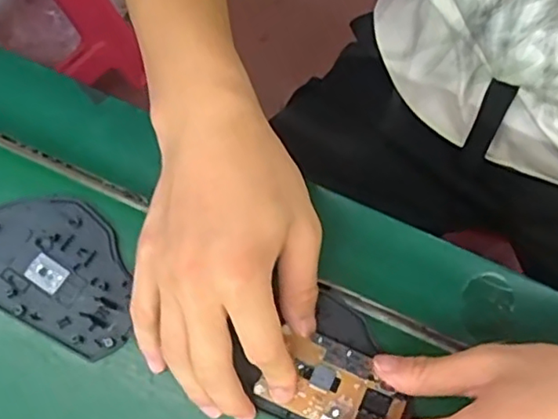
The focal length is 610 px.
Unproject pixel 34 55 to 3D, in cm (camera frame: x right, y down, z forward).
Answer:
(-49.8, -31.5, 127.0)

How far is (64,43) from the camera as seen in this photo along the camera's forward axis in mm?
1283

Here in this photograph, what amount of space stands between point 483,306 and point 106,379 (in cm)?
22.0

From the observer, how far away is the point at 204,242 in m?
0.292

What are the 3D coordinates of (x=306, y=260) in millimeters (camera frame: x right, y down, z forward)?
(14, 27, 318)

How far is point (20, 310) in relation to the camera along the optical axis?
357mm

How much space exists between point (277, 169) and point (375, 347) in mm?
120

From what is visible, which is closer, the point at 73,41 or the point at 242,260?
the point at 242,260

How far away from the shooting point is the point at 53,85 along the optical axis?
15.41 inches

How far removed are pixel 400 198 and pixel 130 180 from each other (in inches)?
11.18

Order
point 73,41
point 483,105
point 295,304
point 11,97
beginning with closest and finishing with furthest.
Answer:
point 295,304, point 11,97, point 483,105, point 73,41

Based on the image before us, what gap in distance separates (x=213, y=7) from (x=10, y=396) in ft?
0.798

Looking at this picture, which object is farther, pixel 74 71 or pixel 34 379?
pixel 74 71

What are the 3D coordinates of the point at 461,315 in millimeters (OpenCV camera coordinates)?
(106, 62, 349)

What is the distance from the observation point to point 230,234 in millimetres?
288

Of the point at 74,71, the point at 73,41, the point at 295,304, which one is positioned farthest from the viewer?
the point at 73,41

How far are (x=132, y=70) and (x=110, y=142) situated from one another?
85.0 centimetres

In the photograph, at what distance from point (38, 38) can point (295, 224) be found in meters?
1.149

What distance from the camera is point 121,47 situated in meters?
1.135

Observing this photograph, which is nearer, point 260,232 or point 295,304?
point 260,232

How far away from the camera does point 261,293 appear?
285 millimetres

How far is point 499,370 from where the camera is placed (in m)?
0.281

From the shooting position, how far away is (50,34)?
1.283 meters
